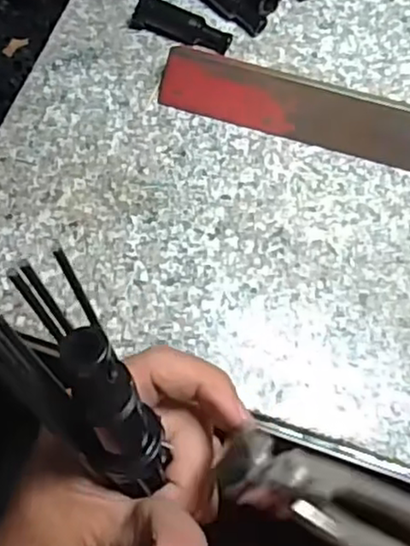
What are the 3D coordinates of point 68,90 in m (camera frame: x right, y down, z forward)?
(-0.087, -0.116, 0.404)

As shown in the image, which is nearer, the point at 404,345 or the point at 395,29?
the point at 404,345

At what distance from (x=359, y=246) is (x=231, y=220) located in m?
0.073

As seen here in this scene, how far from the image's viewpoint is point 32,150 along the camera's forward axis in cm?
38.5

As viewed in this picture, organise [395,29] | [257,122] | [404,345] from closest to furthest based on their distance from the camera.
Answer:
[404,345], [257,122], [395,29]

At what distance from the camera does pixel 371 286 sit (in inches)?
14.64

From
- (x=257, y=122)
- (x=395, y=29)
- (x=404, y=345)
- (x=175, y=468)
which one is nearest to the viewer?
(x=175, y=468)

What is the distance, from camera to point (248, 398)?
1.124 feet

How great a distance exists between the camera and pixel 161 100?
404 mm

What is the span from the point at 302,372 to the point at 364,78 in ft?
0.660

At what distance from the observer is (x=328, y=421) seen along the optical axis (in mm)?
343

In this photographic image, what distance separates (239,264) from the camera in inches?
14.54

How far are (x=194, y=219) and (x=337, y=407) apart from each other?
0.124 meters

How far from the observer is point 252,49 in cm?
42.9

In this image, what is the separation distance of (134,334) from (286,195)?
122 mm

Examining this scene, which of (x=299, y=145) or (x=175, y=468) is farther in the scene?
(x=299, y=145)

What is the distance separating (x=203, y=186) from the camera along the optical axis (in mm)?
386

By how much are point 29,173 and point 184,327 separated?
12.9cm

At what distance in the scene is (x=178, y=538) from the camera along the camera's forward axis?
0.196 metres

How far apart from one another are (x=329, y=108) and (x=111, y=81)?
5.47 inches

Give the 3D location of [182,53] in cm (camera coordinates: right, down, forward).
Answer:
(-1.4, -13.6, 39.1)

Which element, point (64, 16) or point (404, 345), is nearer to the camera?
point (404, 345)

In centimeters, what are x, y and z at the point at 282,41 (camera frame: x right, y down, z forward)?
(5.3, -15.8, 43.3)
